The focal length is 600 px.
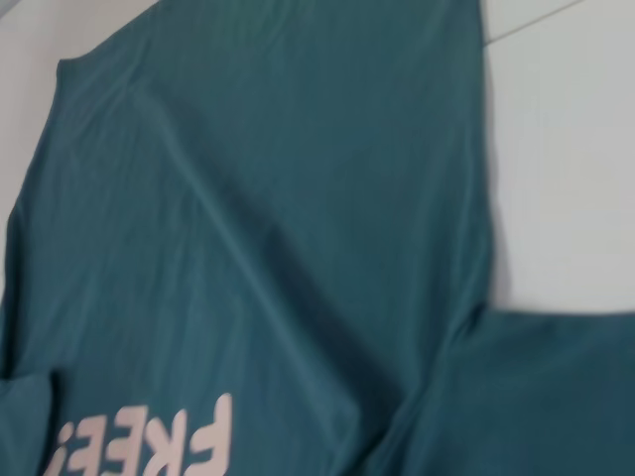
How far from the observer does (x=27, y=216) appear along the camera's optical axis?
2.025 ft

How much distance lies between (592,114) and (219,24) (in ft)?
1.22

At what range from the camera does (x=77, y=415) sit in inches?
16.68

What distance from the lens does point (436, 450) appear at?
251mm

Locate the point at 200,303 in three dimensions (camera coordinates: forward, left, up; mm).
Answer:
(393, 80, -41)

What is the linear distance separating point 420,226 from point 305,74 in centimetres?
17.8

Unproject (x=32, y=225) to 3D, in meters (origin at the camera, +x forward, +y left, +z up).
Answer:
(0.604, 0.290, 0.015)

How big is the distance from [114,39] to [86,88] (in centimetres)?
6.8

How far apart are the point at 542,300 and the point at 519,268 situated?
1.9 cm

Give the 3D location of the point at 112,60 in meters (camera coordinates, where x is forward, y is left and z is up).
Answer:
(0.665, 0.231, 0.197)

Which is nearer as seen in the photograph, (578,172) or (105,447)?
(578,172)

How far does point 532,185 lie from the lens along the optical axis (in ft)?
0.93

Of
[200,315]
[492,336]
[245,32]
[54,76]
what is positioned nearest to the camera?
[492,336]

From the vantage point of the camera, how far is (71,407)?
431 millimetres

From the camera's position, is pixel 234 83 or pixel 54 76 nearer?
pixel 234 83

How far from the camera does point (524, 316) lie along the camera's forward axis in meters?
0.26

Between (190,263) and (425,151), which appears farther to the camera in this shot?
(190,263)

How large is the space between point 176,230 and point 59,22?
0.57m

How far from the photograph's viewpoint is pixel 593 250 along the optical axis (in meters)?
0.25

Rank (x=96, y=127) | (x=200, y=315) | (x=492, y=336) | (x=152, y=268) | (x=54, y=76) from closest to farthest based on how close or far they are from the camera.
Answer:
(x=492, y=336) < (x=200, y=315) < (x=152, y=268) < (x=96, y=127) < (x=54, y=76)

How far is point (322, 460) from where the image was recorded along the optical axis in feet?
0.94

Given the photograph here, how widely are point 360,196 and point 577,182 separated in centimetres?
11.9

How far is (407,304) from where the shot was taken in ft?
0.96
